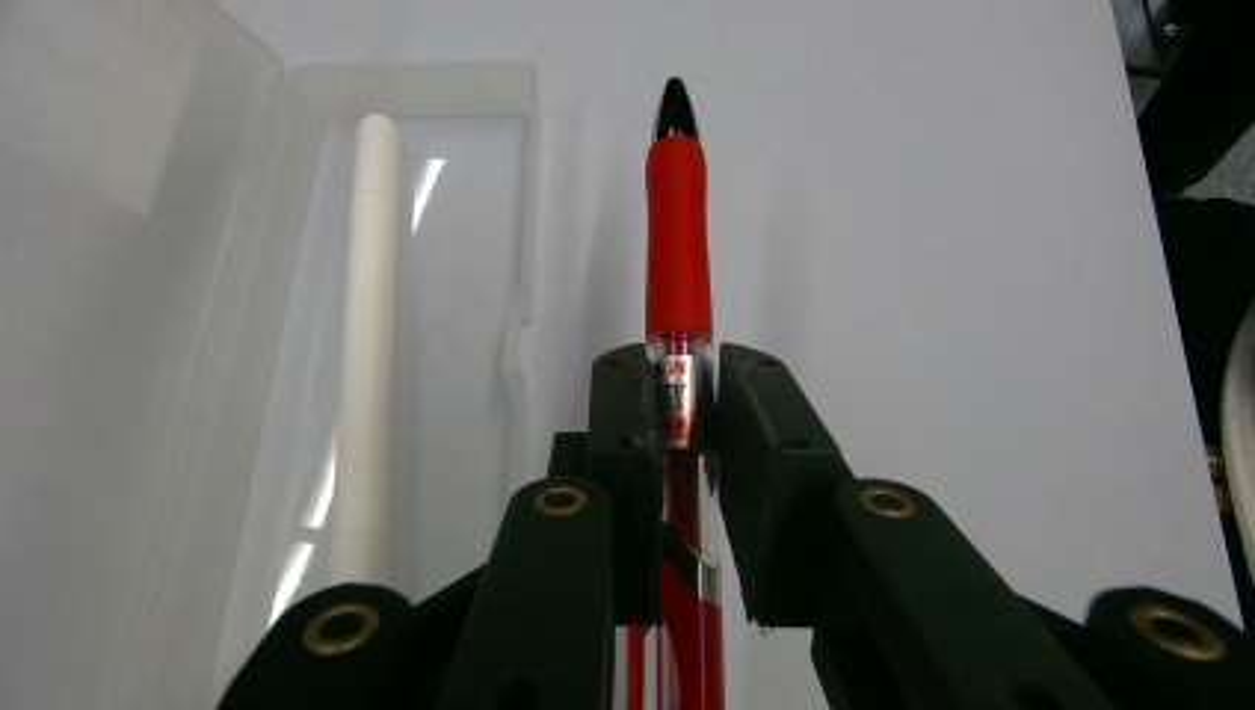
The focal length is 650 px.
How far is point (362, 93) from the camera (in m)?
0.198
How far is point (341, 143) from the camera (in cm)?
19.8
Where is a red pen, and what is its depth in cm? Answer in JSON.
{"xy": [676, 279], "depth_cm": 9.5}
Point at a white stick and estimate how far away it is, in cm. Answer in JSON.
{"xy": [362, 439], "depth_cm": 15.2}
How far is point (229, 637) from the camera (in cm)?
14.6
